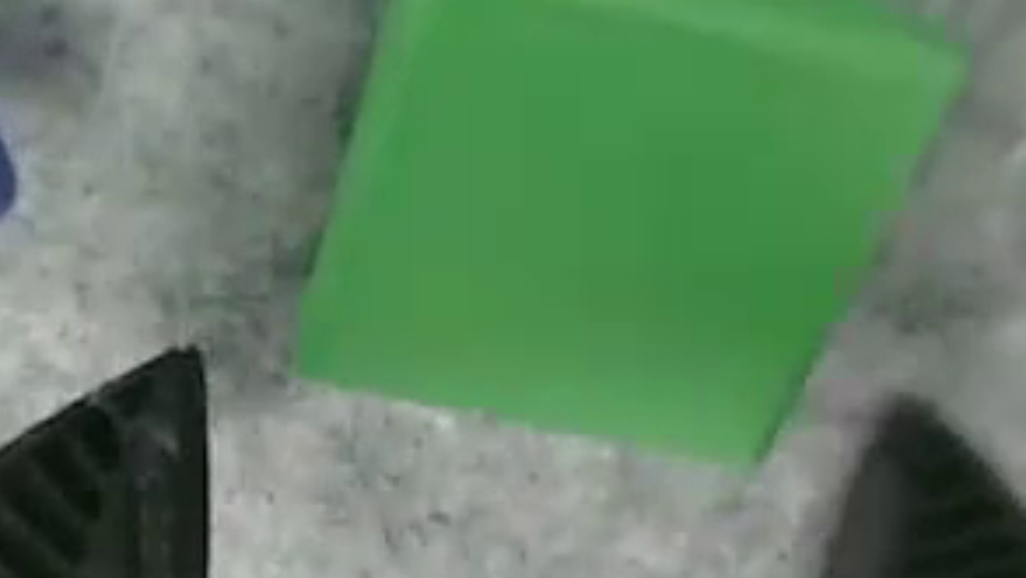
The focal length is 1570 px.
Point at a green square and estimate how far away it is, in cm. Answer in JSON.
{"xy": [632, 162], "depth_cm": 10.1}
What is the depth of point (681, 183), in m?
0.102
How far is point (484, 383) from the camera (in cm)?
11.0
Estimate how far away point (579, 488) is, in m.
0.125
